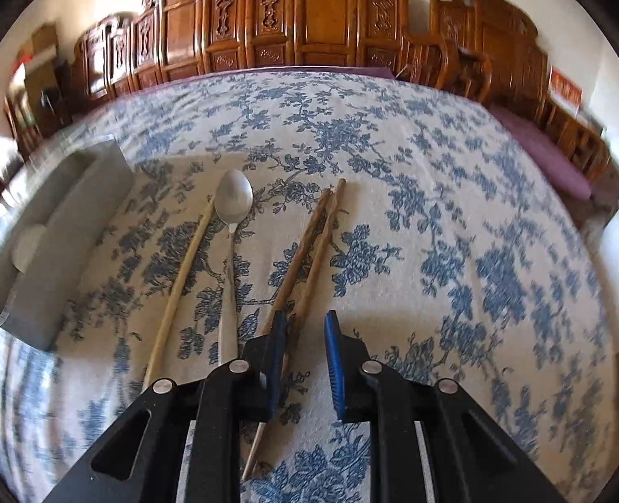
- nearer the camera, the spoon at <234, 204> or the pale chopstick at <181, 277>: the pale chopstick
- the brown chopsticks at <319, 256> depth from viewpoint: 0.15 meters
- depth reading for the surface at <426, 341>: 0.12 meters
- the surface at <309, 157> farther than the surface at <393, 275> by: 0.07 meters
